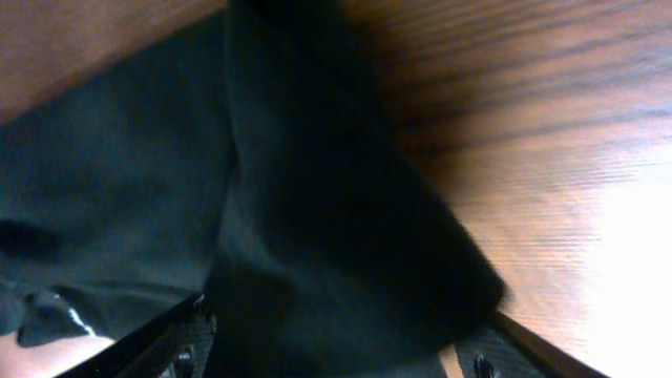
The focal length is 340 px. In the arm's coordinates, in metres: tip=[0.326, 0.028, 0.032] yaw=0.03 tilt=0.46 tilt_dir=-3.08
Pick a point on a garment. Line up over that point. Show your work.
Garment: at (208, 174)
Spot straight below the gripper: (380, 241)
Gap right in the image ≈ -0.079 m
Gap up in the image ≈ 0.013 m
Image right, in the arm's axes = (cos(yaw), sin(yaw)) = (cos(0.03), sin(0.03)) = (1.000, 0.030)
Image up, in the arm's axes = (-sin(yaw), cos(yaw)) = (-0.030, 1.000)
Move = gap right × image right + gap up × image up = -0.079 × (1.000, 0.030) + 0.013 × (-0.030, 1.000) = (-0.079, 0.011) m
Goal = tip + move = (0.326, 0.028) + (-0.079, 0.011) = (0.247, 0.039) m
Length of the move = √((-0.079)² + 0.011²) = 0.080 m
Lined up already (within 0.02 m)? 0.080 ≥ 0.02, so no
